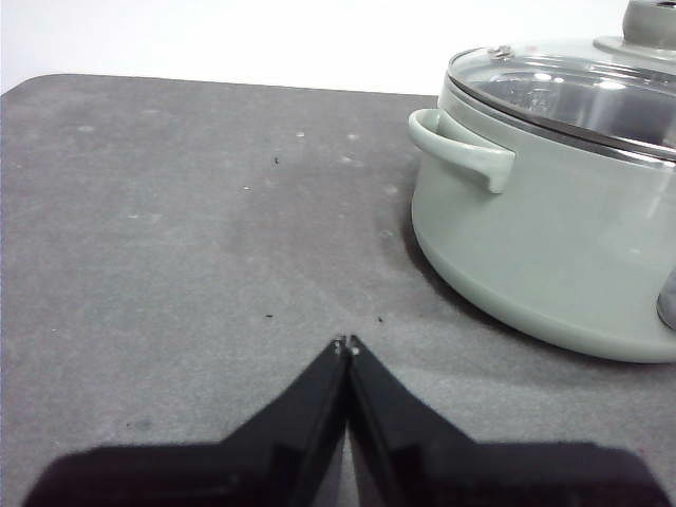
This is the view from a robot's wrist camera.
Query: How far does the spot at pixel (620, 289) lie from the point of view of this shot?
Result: 25.0 cm
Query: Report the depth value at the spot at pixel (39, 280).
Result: 31.6 cm
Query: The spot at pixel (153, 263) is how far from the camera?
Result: 34.2 cm
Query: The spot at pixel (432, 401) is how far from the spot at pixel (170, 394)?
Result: 14.0 cm
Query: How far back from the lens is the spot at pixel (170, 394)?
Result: 25.3 cm
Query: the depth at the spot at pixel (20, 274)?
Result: 32.0 cm
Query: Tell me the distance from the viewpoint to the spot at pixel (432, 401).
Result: 26.3 cm
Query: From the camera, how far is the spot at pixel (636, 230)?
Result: 23.3 cm
